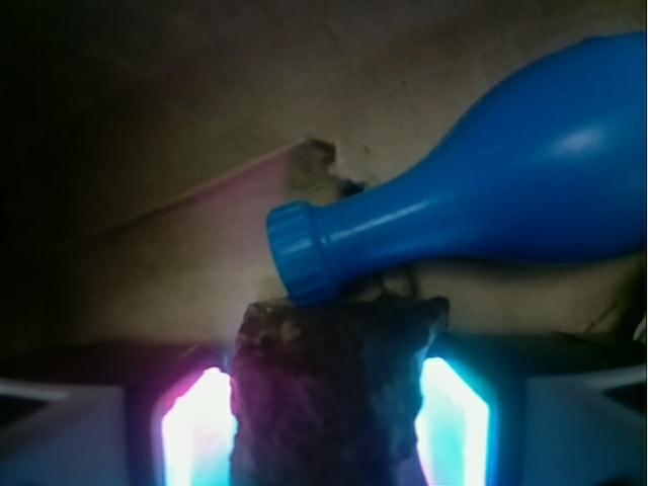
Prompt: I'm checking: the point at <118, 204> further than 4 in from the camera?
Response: No

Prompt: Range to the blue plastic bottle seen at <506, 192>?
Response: It's roughly 4.7 cm from the lens.

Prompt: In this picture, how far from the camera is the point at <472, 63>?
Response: Approximately 6.2 cm.

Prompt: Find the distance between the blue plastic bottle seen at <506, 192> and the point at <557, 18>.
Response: Straight line: 4.7 cm.

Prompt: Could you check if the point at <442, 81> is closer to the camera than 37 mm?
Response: No

